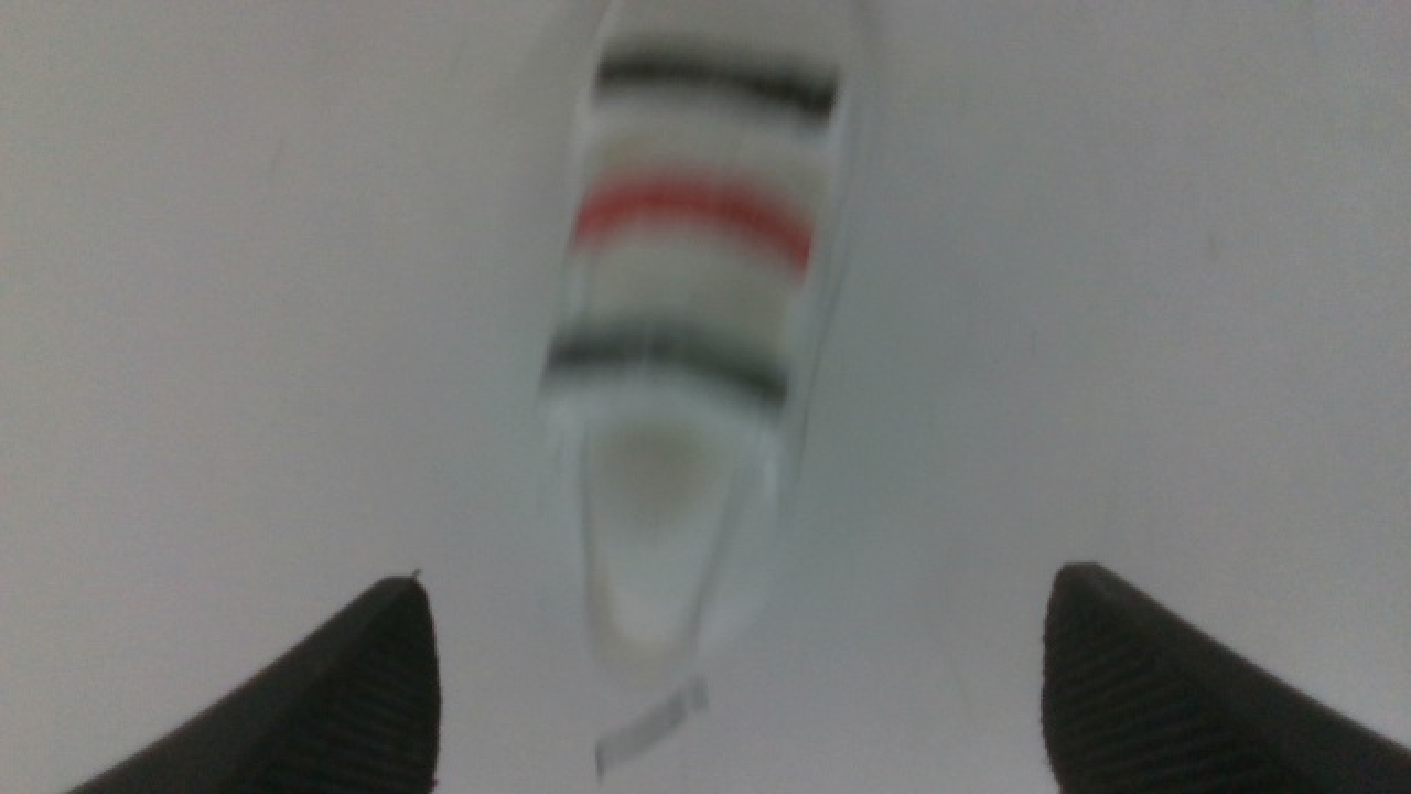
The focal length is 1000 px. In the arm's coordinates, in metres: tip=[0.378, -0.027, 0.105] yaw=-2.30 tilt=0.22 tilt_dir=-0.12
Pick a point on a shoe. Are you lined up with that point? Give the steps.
Shoe: pixel (684, 353)
Spot straight below the gripper: (782, 460)
Offset right in the picture ≈ -0.016 m
Offset up in the picture ≈ 0.025 m
Picture right, in the arm's axes = (cos(yaw), sin(yaw)) = (cos(-2.30), sin(-2.30)) = (-0.666, -0.746)
Picture up, in the arm's axes = (-sin(yaw), cos(yaw)) = (0.746, -0.666)
Move = offset right · picture right + offset up · picture up = -0.016 · (-0.666, -0.746) + 0.025 · (0.746, -0.666) = (0.029, -0.005) m
Target = tip + move = (0.378, -0.027) + (0.029, -0.005) = (0.407, -0.032) m
Distance to move = √(0.029² + (-0.005)²) = 0.029 m
Lined up (within 0.02 m)? 0.029 ≥ 0.02, so no
